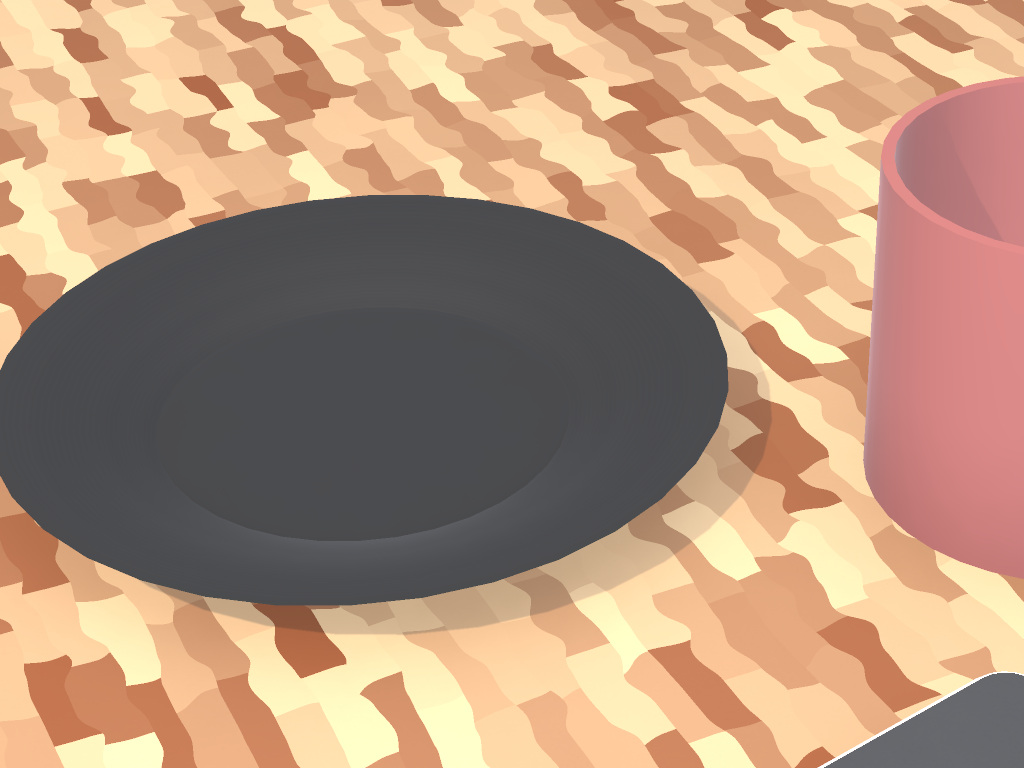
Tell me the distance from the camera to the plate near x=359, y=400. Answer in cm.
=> Roughly 58.1 cm from the viewpoint.
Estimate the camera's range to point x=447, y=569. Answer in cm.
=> About 50.4 cm.
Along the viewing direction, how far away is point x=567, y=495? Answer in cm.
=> Roughly 53.1 cm from the viewpoint.
